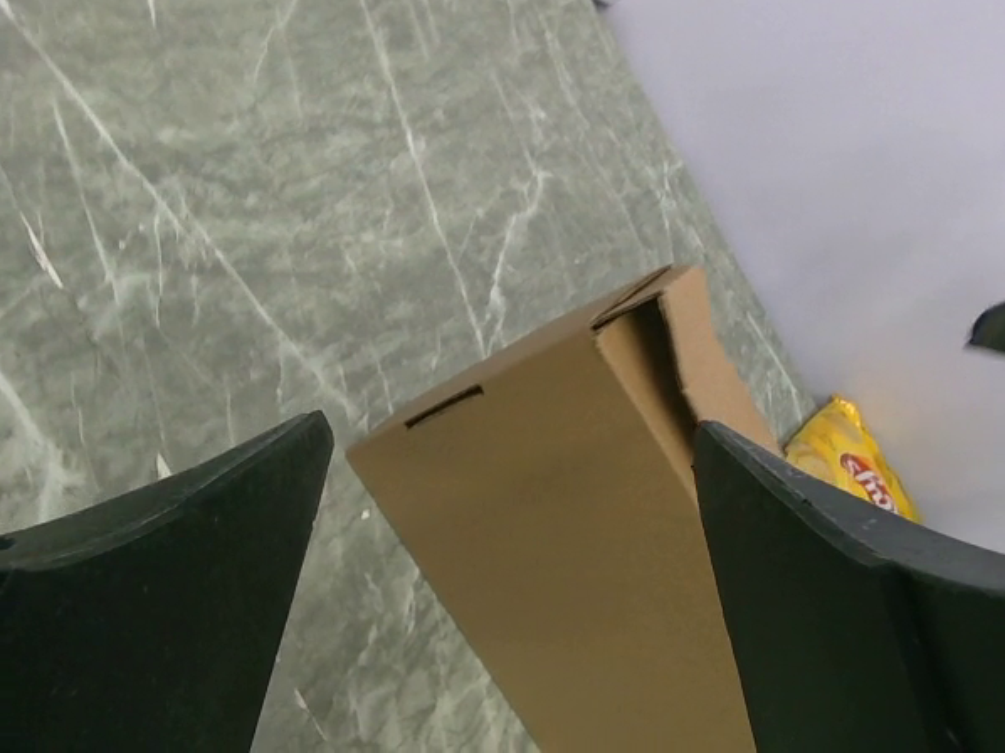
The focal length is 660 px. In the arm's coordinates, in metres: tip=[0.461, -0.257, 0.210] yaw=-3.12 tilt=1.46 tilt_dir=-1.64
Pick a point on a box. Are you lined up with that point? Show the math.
Box: at (530, 483)
Spot straight below the gripper: (228, 575)
Offset right in the image: about 0.072 m
Offset up in the image: about 0.027 m
Image right, in the arm's axes = (cos(yaw), sin(yaw)) = (cos(-3.12), sin(-3.12)) = (-1.000, -0.022)
Image up, in the arm's axes = (-sin(yaw), cos(yaw)) = (0.022, -1.000)
Move = offset right * image right + offset up * image up = 0.072 * (-1.000, -0.022) + 0.027 * (0.022, -1.000) = (-0.071, -0.029) m
Target = tip + move = (0.461, -0.257) + (-0.071, -0.029) = (0.390, -0.286) m
Distance to move = sqrt((-0.071)^2 + (-0.029)^2) = 0.077 m
Lined up (within 0.02 m)? 0.077 >= 0.02, so no
